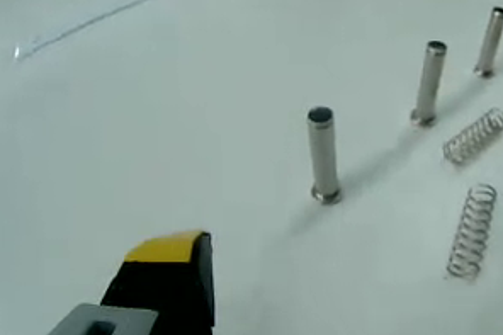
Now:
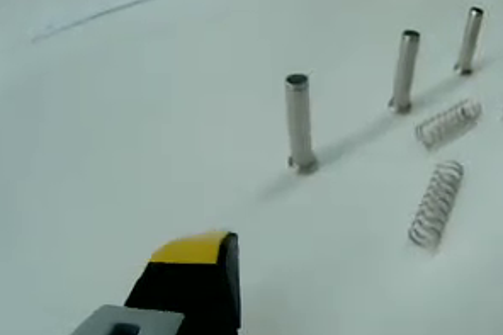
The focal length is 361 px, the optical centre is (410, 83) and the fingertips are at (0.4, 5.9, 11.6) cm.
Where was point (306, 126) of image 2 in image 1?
[331, 159]
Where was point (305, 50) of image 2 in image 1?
[313, 52]
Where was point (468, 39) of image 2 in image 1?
[489, 41]
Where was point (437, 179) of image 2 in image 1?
[472, 206]
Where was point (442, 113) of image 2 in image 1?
[469, 126]
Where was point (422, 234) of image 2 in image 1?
[461, 267]
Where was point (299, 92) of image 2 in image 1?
[324, 129]
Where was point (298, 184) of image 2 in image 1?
[324, 216]
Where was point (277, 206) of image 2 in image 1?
[305, 241]
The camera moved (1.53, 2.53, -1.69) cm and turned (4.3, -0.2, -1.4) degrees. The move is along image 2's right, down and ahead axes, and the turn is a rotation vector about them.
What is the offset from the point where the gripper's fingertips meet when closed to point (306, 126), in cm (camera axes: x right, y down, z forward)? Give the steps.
Same point in image 1: (331, 159)
Lens distortion: small
With the camera's turn undone = (331, 159) rotated by (-4.3, 0.2, 1.4) degrees = (329, 186)
Disparity in y = 186 - 126 = 60 px
Pixels from centre = 186 - 83 = 103 px
Depth = (focal length * move down - pixels from centre * move ahead) / disparity = (361 * 2.53 - 103 * (-1.69)) / 60 = (913.33 - (-174.07)) / 60 = 1087.4 / 60 = 18.1 cm
Right of the camera ≈ -5.4 cm
Down from the camera ≈ 2.2 cm
From the fingertips = (right, down, depth) - fingertips = (-5.4, 2.2, 18.1) - (0.4, 5.9, 11.6) = (-5.8, -3.7, 6.5) cm
Between the fingers? no
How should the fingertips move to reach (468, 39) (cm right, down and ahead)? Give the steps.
Same point in image 1: (489, 41)
Lens distortion: small
With the camera's turn undone = (489, 41) rotated by (-4.3, 0.2, 1.4) degrees = (491, 70)
Disparity in y = 70 - 39 = 31 px
Pixels from centre = 70 - 83 = -13 px
Depth = (focal length * move down - pixels from centre * move ahead) / disparity = (361 * 2.53 - (-13) * (-1.69)) / 31 = (913.33 - 21.97) / 31 = 891.36 / 31 = 28.8 cm
Right of the camera = (x - centre x) * depth / focal length = (468 - 410) * 28.8 / 361 = 4.6 cm
Down from the camera = (y - centre y) * depth / focal length = (39 - 83) * 28.8 / 361 = -3.5 cm
From the fingertips = (right, down, depth) - fingertips = (4.6, -3.5, 28.8) - (0.4, 5.9, 11.6) = (4.2, -9.4, 17.2) cm
Between the fingers? no
